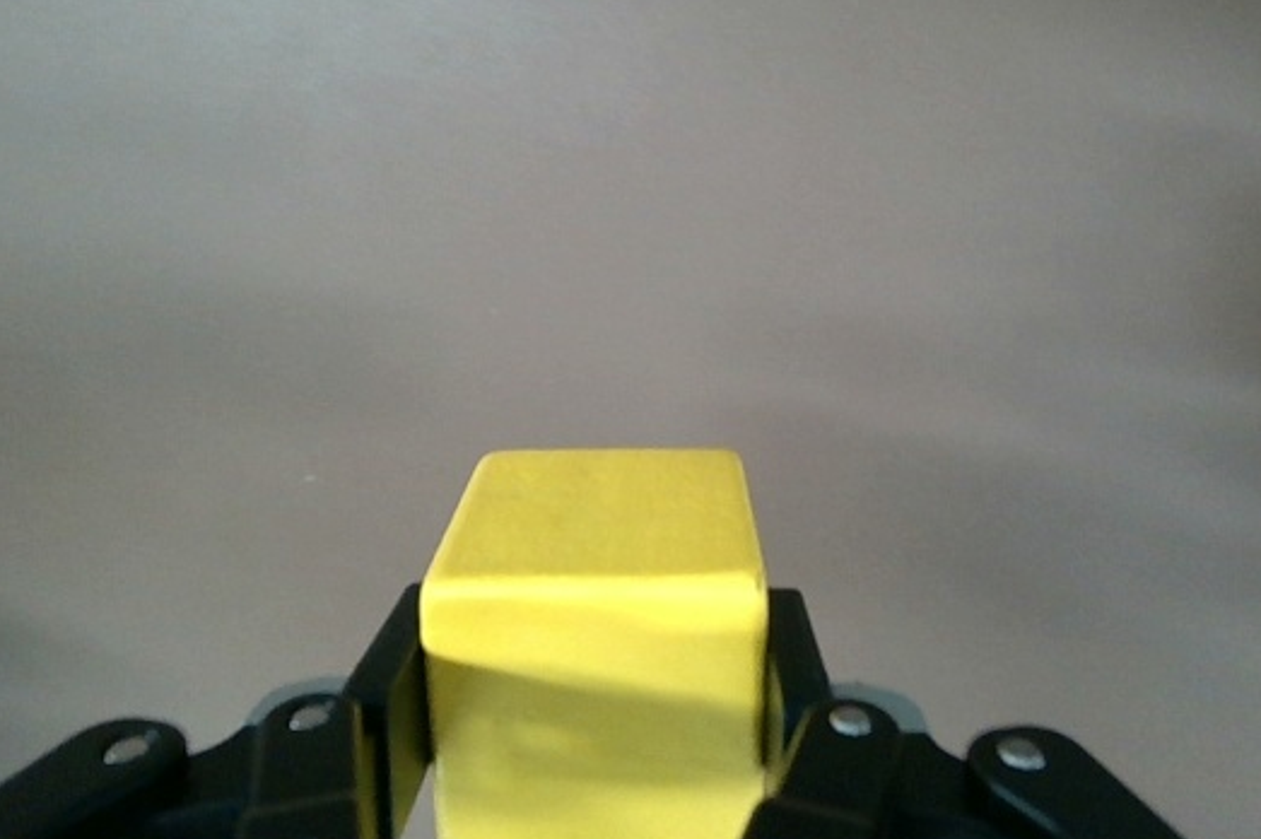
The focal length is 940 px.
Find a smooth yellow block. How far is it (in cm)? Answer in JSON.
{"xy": [594, 603], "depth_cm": 13.1}
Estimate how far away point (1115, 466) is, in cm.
40.1
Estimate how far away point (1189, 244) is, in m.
0.385
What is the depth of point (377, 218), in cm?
39.9
